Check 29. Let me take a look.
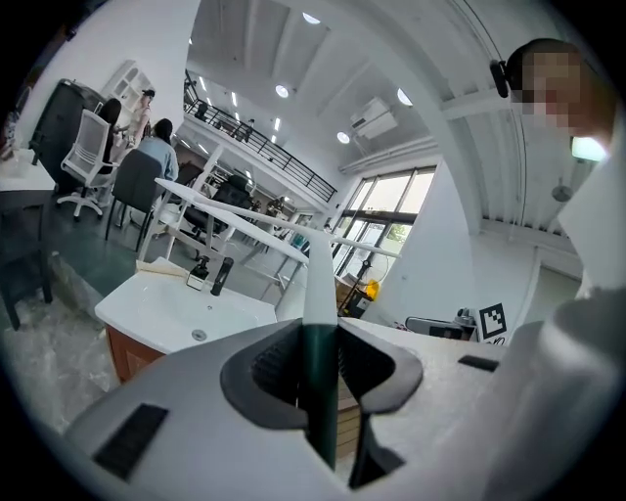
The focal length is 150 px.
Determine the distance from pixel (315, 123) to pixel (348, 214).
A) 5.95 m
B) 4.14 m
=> B
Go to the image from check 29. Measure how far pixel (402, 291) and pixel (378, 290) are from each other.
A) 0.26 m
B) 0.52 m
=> B
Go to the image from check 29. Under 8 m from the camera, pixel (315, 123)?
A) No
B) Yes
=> B
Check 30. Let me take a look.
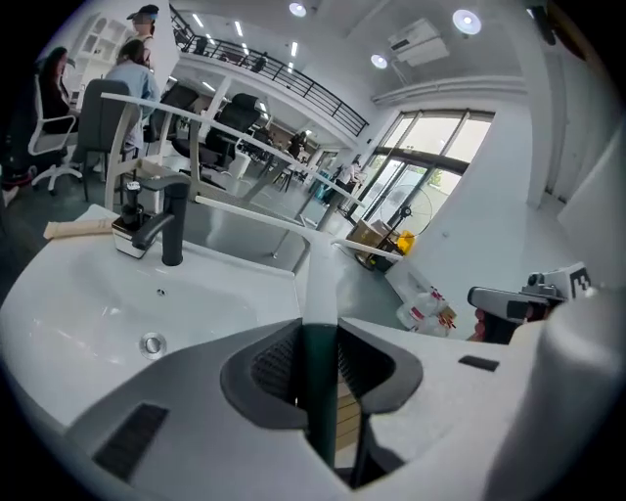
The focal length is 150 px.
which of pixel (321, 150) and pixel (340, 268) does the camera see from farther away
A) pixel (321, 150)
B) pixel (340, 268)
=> A
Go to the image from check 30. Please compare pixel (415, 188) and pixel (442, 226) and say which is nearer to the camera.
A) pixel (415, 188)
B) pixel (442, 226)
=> B
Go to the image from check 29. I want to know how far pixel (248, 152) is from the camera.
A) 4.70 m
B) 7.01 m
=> A
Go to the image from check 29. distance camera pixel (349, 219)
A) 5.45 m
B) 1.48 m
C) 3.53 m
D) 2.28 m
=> A
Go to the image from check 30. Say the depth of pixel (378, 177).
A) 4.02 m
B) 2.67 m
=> A
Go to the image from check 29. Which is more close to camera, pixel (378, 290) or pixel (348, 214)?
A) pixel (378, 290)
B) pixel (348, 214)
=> A
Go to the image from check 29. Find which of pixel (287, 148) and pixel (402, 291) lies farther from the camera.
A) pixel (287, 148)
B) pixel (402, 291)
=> A
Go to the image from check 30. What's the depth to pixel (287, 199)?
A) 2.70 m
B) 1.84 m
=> A
